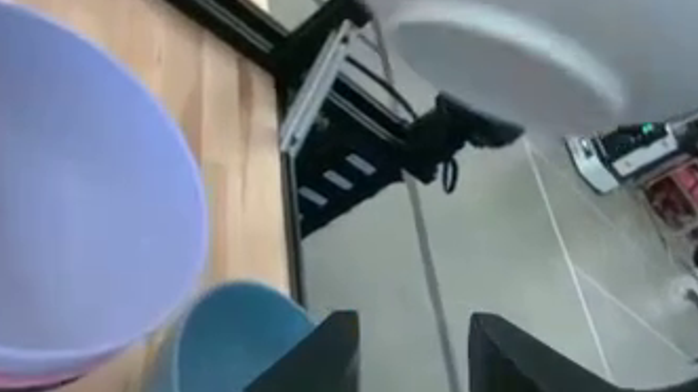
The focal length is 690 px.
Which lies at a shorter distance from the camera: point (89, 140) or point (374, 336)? point (89, 140)
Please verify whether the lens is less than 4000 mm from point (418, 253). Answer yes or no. Yes.
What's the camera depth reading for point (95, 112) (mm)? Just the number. 294
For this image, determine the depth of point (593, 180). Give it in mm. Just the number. 5304
